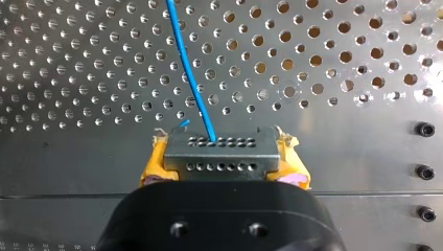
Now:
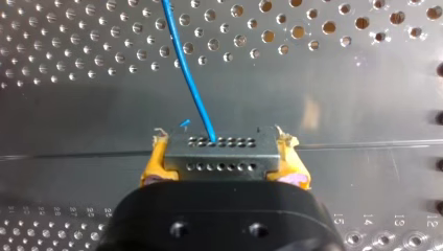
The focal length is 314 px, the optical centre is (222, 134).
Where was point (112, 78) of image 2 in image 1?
[117, 126]
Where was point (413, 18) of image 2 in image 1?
[392, 83]
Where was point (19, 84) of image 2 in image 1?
[28, 128]
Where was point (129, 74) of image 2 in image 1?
[134, 123]
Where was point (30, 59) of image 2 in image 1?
[40, 106]
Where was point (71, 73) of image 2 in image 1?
[79, 121]
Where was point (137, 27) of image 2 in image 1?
[143, 81]
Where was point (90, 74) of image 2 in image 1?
[97, 122]
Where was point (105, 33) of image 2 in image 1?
[112, 85]
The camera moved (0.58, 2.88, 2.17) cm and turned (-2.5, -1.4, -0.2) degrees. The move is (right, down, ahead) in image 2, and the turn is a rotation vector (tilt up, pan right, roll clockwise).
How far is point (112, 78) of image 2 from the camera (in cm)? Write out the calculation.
In image 1: (117, 126)
Lens distortion: small
Corrected for the turn = (117, 126) rotated by (2.5, 1.4, 0.2) degrees = (125, 112)
Parallax in y = 112 - 78 = 34 px
Pixels from centre = 112 - 134 = -22 px
Depth = (focal length × move down - pixels from centre × move ahead) / parallax = (314 × 2.88 - (-22) × 2.17) / 34 = (904.32 - (-47.74)) / 34 = 952.06 / 34 = 28.0 cm
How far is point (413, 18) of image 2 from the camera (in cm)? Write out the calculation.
In image 1: (392, 83)
Lens distortion: small
Corrected for the turn = (392, 83) rotated by (2.5, 1.4, 0.2) degrees = (404, 69)
Parallax in y = 69 - 18 = 51 px
Pixels from centre = 69 - 134 = -65 px
Depth = (focal length × move down - pixels from centre × move ahead) / parallax = (314 × 2.88 - (-65) × 2.17) / 51 = (904.32 - (-141.05)) / 51 = 1045.37 / 51 = 20.5 cm
